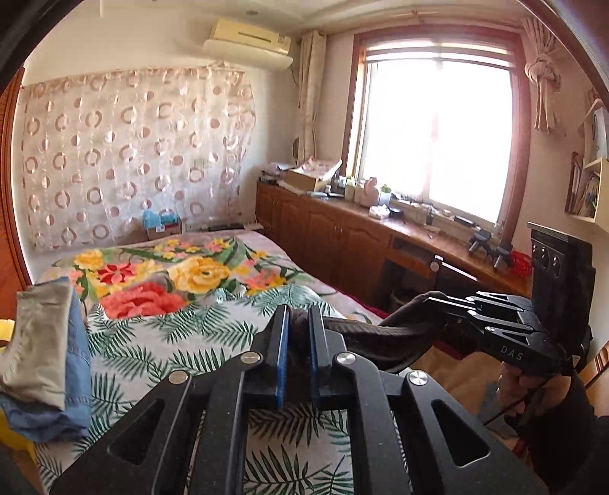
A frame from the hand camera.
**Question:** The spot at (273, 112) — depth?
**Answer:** 200.6 centimetres.

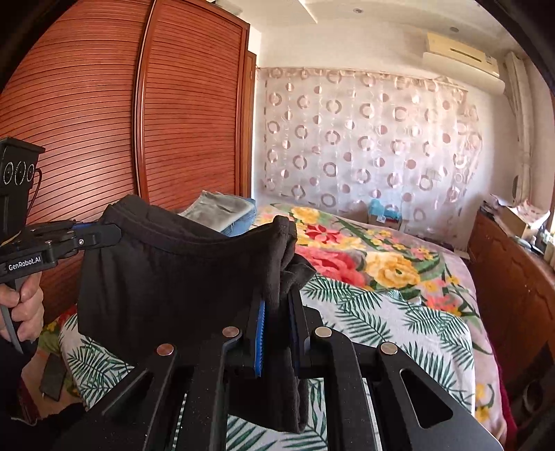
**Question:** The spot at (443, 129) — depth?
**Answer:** 132.4 centimetres.

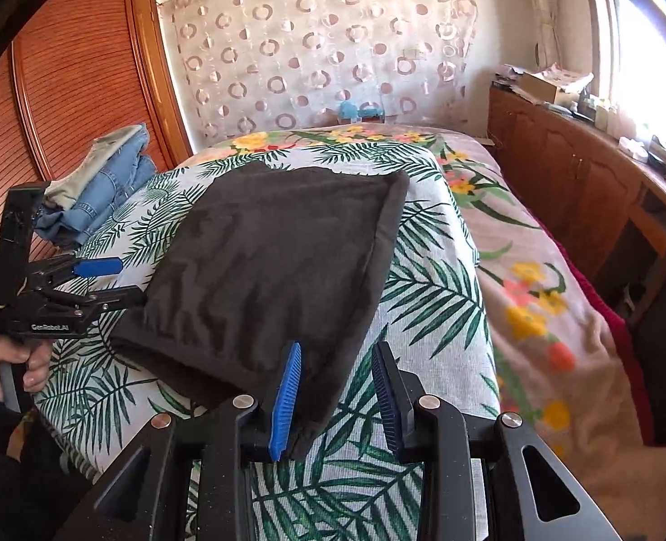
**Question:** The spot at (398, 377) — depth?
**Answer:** 9.3 centimetres.

